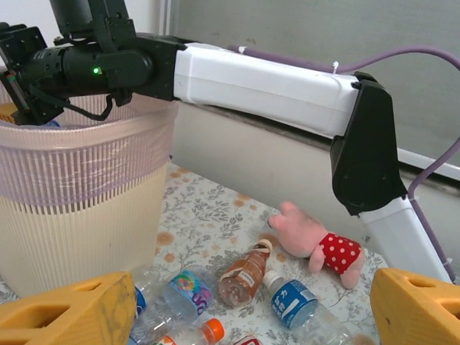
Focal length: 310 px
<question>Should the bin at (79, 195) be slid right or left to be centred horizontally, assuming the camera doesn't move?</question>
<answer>right</answer>
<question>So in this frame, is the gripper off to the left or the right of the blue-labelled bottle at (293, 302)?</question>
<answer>left</answer>
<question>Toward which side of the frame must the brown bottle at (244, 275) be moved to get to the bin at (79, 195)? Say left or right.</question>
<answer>left</answer>
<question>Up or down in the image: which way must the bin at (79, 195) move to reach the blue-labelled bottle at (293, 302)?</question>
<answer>down</answer>
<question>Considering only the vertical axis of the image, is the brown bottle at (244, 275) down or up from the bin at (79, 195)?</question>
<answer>down</answer>
